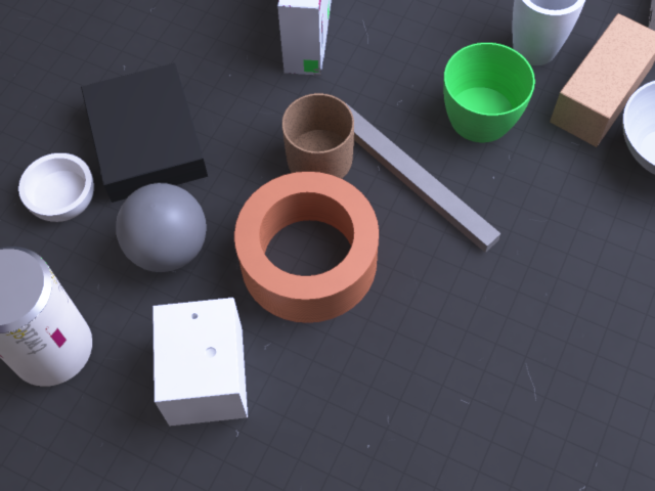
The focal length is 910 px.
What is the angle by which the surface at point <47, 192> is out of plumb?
Around 90°.

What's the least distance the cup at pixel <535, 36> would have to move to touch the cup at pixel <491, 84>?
Around 2.9 cm.

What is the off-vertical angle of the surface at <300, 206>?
Around 0°.

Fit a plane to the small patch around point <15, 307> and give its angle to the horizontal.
Around 0°.

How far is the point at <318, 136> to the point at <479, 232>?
Around 17.1 cm.

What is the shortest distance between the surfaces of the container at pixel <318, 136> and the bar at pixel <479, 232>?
Around 0.6 cm.

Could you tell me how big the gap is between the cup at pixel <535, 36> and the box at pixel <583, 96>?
Around 2.5 cm.

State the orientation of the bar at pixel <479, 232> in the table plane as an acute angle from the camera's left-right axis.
Around 46°.

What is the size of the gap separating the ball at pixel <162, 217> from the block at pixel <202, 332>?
Around 4.4 cm.

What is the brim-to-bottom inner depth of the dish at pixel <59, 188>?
Around 1.7 cm.

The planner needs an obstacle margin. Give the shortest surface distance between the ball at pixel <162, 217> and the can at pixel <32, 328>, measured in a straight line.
Around 5.7 cm.

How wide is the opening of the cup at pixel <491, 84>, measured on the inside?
Around 7.4 cm.

